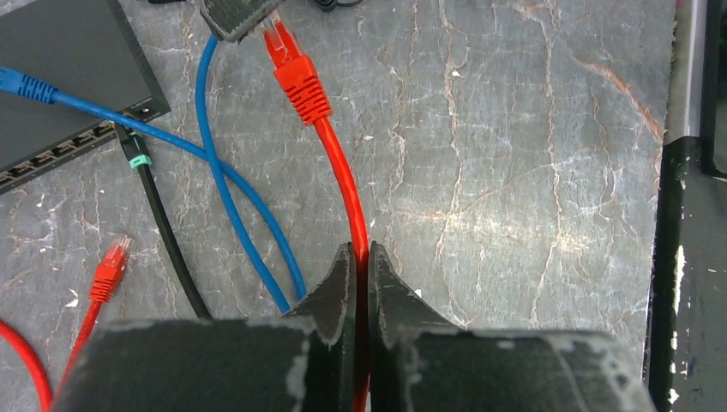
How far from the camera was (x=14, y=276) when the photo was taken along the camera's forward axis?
0.244 meters

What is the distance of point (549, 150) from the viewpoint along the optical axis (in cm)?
25.7

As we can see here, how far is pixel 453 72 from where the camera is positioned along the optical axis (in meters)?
0.266

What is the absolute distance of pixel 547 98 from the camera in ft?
0.864

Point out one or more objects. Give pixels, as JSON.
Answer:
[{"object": "red cable", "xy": [343, 172]}]

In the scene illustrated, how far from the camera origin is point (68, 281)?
24.4cm

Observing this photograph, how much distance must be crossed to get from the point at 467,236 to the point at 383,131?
92 mm

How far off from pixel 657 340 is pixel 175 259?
12.39 inches

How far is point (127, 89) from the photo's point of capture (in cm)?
23.9

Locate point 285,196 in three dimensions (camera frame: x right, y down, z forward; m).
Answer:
(-0.057, -0.007, 0.252)

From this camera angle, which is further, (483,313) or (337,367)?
(483,313)

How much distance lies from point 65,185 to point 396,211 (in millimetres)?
229

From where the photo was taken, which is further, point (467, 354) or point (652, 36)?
point (652, 36)

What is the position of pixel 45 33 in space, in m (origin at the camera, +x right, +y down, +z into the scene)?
(-0.215, -0.115, 0.245)

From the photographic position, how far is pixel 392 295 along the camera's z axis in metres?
0.091

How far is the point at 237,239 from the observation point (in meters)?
0.248

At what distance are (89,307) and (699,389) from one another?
1.278ft

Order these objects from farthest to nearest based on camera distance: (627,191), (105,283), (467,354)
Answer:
(627,191) > (105,283) > (467,354)
